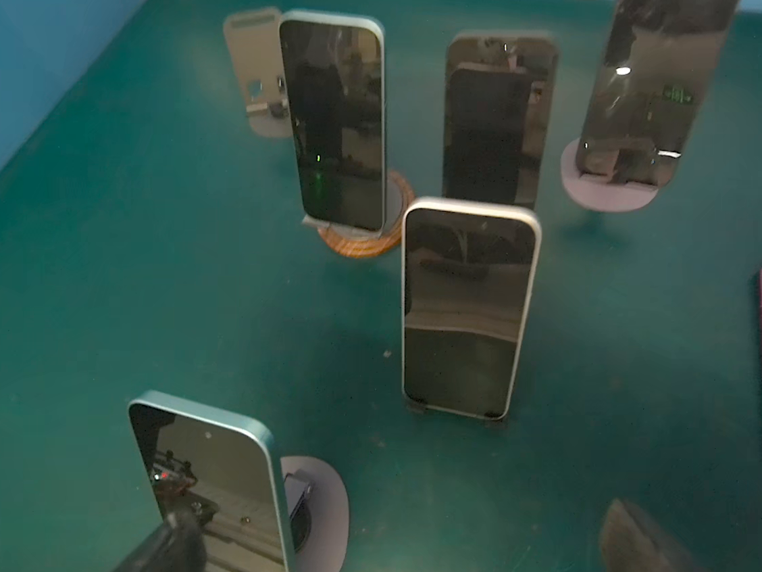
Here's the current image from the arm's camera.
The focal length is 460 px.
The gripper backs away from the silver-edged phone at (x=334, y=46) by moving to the right.
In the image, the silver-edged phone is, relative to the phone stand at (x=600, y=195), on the left.
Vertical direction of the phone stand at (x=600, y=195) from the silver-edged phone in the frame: down
